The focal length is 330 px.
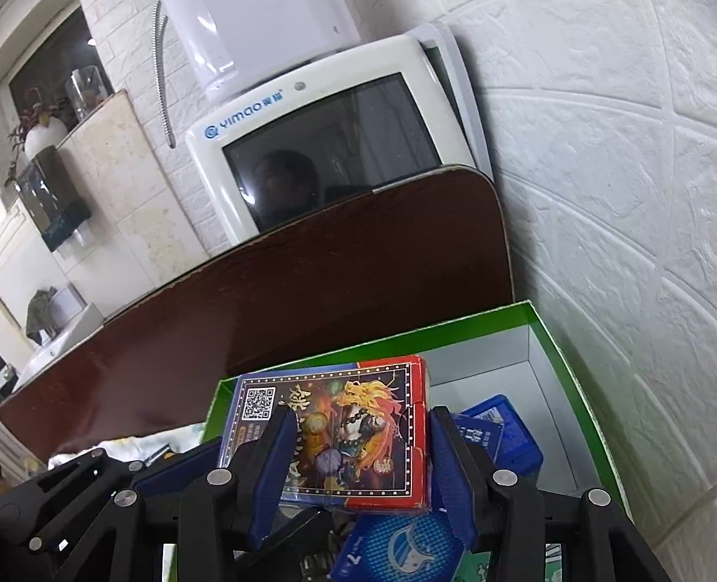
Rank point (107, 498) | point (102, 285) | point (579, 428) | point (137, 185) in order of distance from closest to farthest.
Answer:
point (107, 498), point (579, 428), point (137, 185), point (102, 285)

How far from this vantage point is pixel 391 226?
23.6 centimetres

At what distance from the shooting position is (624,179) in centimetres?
12.1

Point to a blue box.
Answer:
(504, 435)

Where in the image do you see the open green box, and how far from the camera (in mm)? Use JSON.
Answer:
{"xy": [554, 366], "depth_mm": 194}

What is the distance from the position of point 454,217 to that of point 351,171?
91 mm

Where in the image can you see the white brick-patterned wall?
(661, 230)

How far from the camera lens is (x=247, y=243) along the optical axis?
9.23 inches

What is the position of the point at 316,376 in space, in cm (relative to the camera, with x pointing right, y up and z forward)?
(-1.7, -3.4, 13.0)

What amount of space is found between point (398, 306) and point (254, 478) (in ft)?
0.690

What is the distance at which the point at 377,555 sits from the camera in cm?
11.7

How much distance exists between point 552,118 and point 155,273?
2.998 feet

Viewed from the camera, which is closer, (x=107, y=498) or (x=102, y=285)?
(x=107, y=498)

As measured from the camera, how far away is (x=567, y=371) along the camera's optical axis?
171mm

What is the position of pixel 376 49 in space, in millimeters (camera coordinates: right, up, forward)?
(14, 204, 226)

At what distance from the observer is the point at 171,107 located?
1.920 ft

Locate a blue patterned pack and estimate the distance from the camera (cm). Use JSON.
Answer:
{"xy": [401, 559], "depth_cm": 11.3}

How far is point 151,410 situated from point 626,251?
44.7 centimetres

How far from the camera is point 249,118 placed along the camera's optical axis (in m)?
0.239

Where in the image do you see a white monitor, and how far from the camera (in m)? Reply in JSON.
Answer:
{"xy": [326, 138], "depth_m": 0.250}

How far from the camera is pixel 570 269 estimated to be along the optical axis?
0.209 meters

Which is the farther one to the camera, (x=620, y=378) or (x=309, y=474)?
(x=620, y=378)
